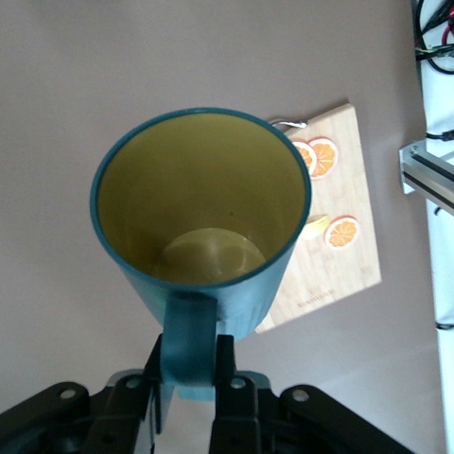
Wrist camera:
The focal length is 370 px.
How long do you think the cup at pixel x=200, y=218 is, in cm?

Roughly 9.7 cm at its longest.

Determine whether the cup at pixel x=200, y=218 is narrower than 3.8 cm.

no

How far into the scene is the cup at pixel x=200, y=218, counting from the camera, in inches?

7.7 in from the camera.

